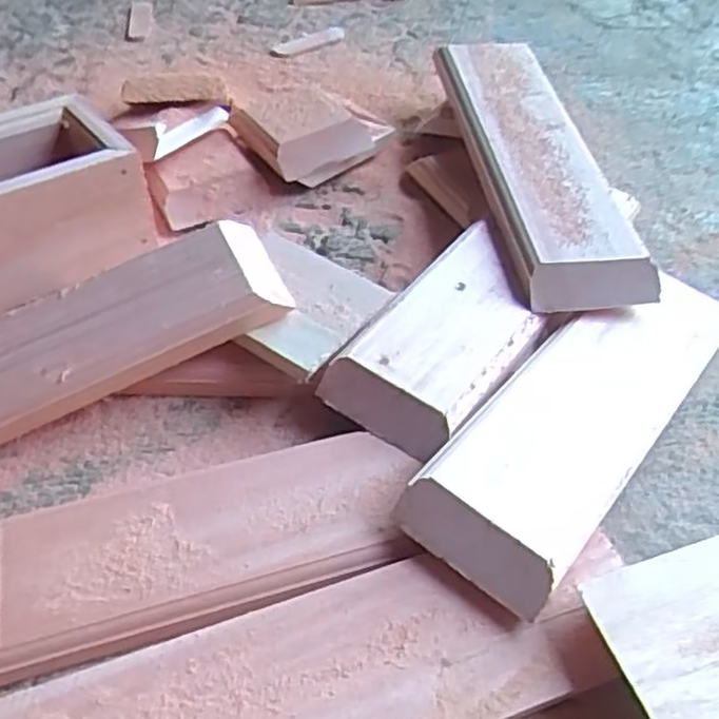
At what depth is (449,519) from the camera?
0.492 metres

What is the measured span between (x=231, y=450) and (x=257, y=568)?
122 mm

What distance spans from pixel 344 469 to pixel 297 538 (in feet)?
0.203

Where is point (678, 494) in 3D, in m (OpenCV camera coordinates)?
(0.239, 0.101, 0.576)

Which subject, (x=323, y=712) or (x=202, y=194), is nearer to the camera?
(x=323, y=712)

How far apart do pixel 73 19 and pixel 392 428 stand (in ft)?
2.835

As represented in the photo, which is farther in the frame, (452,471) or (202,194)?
(202,194)

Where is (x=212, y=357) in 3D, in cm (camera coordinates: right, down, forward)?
(-11.7, -0.1, 61.4)

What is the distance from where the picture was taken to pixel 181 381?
623 mm

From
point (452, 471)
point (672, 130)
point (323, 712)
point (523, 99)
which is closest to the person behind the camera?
point (323, 712)

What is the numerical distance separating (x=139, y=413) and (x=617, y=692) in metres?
0.404

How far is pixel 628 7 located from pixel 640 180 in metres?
0.454

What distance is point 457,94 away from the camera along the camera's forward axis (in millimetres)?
814

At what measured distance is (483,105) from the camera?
78.9 cm

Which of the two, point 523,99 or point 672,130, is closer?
point 523,99

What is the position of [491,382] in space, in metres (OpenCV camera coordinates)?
(0.100, 0.017, 0.579)

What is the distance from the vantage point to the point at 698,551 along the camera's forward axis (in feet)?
1.601

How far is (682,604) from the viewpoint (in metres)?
0.463

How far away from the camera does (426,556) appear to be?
1.652 feet

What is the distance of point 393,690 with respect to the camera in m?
0.452

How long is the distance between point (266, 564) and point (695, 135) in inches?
28.82

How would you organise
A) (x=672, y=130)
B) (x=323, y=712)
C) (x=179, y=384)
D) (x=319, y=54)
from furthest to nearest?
(x=319, y=54) → (x=672, y=130) → (x=179, y=384) → (x=323, y=712)

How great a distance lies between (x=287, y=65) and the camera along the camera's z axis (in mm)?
1009
